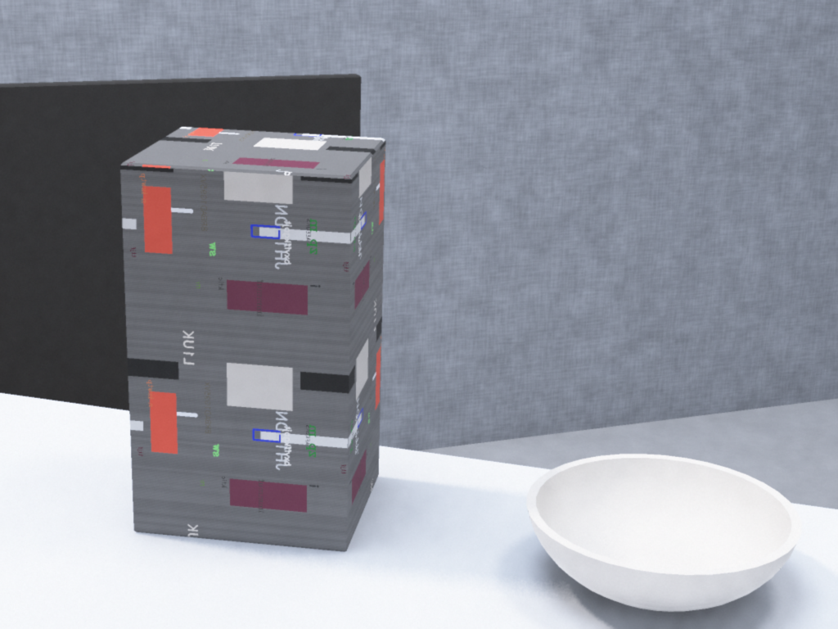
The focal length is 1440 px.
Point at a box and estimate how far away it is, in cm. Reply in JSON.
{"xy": [254, 333], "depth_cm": 44.5}
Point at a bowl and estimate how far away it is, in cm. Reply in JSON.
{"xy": [662, 529], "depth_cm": 47.5}
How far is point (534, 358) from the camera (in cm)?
332.9
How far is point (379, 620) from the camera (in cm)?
42.5
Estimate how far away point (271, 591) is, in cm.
43.9
